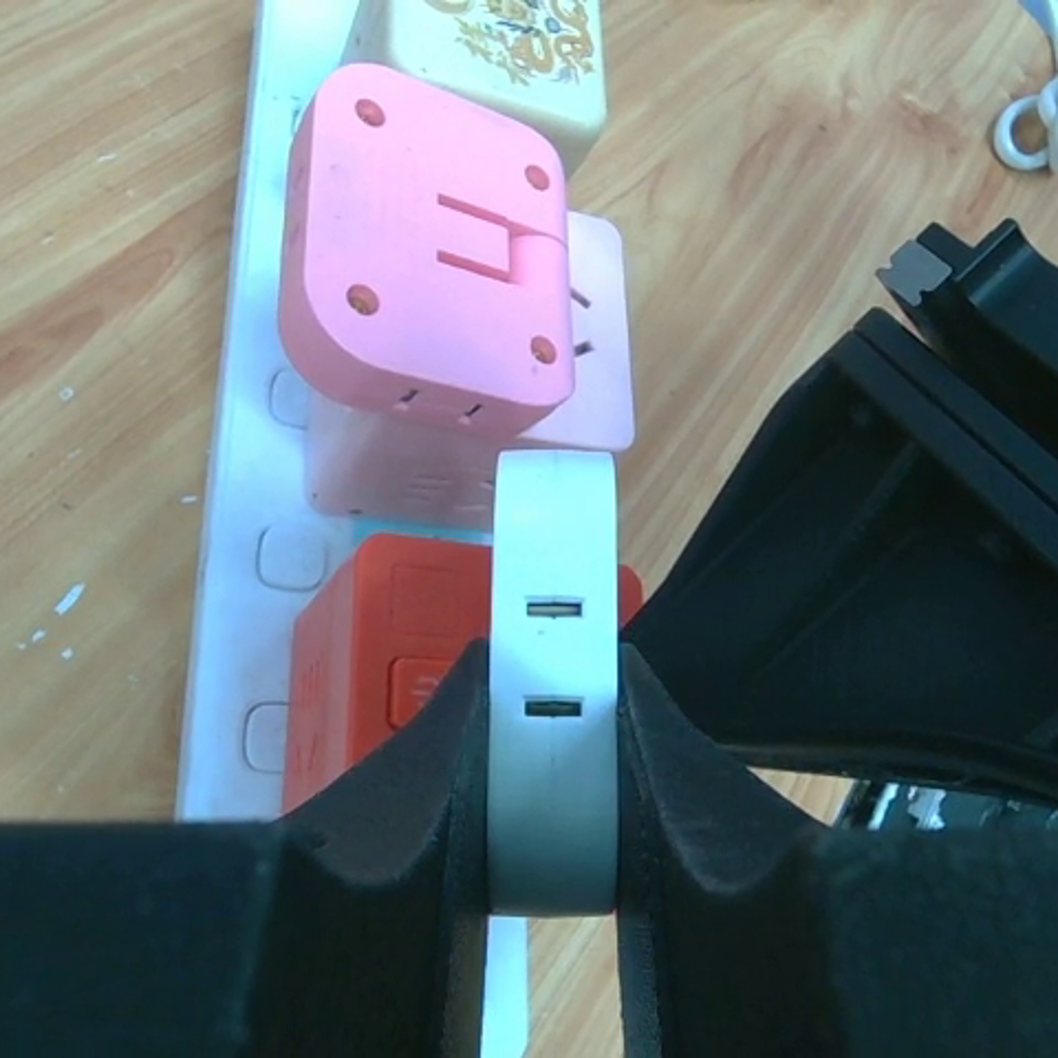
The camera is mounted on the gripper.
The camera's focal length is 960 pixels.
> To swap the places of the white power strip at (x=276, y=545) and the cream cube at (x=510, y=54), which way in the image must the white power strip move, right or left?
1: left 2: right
2
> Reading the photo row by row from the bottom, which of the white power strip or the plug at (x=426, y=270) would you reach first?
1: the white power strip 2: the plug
1
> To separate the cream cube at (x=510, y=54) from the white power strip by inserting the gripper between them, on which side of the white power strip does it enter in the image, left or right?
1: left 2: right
2
